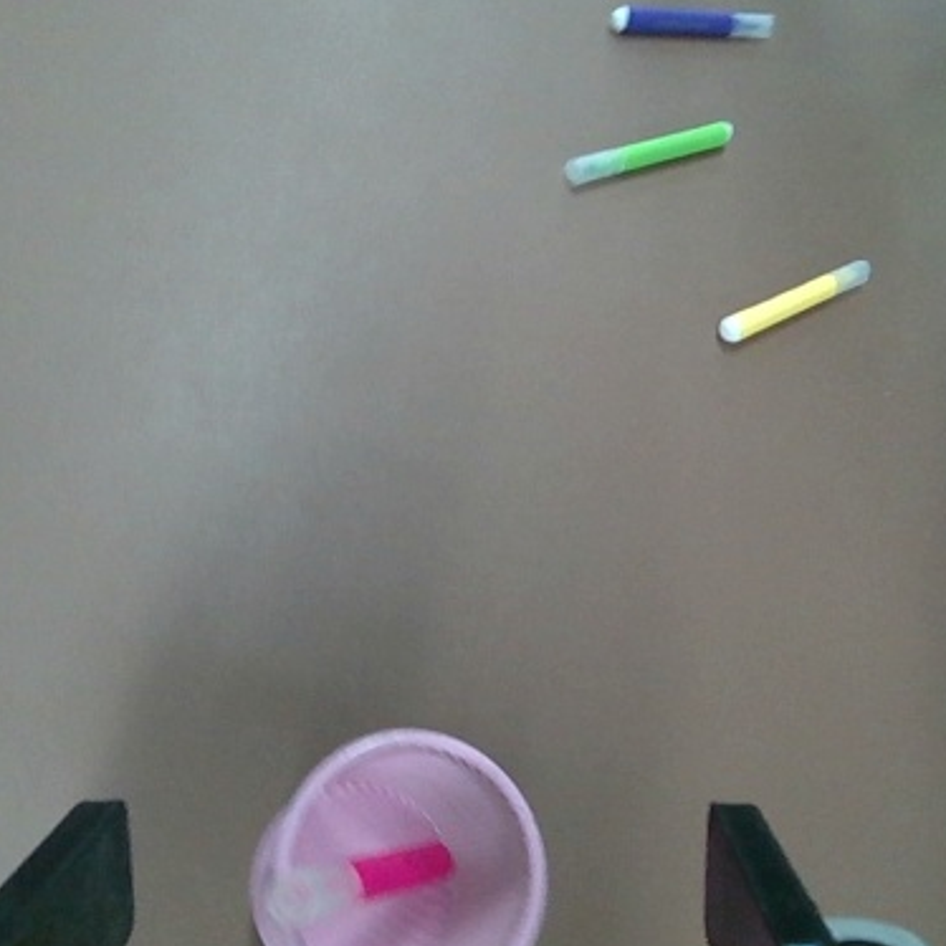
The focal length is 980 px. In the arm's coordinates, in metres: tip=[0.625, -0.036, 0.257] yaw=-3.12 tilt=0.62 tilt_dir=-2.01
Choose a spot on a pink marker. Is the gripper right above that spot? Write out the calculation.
Pink marker: pixel (307, 894)
Going straight down, the gripper lands at: (303, 917)
Offset right in the picture ≈ 0.001 m
Offset up in the picture ≈ 0.006 m
Picture right, in the arm's axes = (cos(yaw), sin(yaw)) = (cos(-3.12), sin(-3.12)) = (-1.000, -0.022)
Picture up, in the arm's axes = (-sin(yaw), cos(yaw)) = (0.022, -1.000)
Move = offset right × picture right + offset up × picture up = 0.001 × (-1.000, -0.022) + 0.006 × (0.022, -1.000) = (-0.001, -0.006) m
Target = tip + move = (0.625, -0.036) + (-0.001, -0.006) = (0.624, -0.042) m
Distance to move = √((-0.001)² + (-0.006)²) = 0.006 m
Lined up (within 0.02 m)? 0.006 < 0.02, so yes
